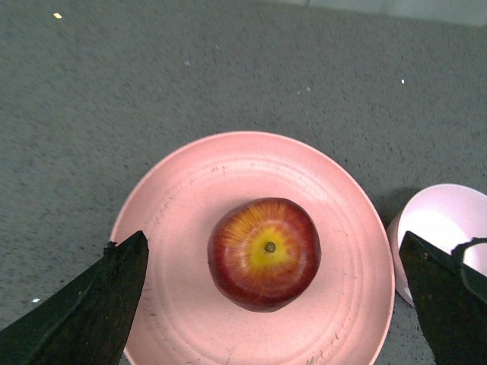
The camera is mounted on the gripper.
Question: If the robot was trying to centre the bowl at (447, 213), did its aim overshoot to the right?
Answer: No.

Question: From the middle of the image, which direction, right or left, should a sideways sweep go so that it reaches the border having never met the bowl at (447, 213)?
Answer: Left.

